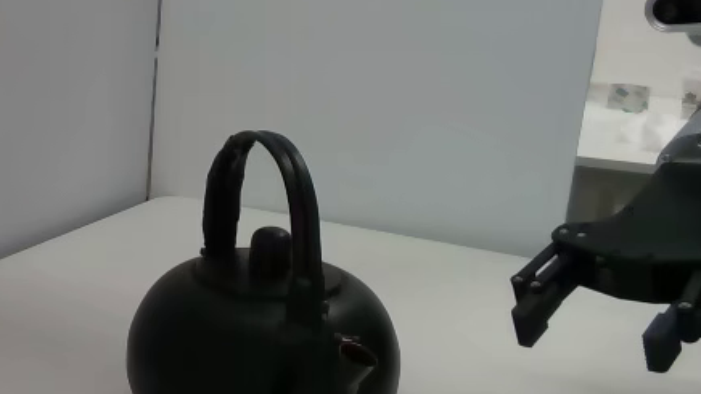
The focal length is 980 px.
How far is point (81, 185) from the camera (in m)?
0.879
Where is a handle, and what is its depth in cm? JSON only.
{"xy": [222, 208], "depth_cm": 48.1}
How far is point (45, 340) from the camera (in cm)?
60.7
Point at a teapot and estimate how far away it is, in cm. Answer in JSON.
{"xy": [264, 351], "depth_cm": 42.5}
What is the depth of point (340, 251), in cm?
84.9
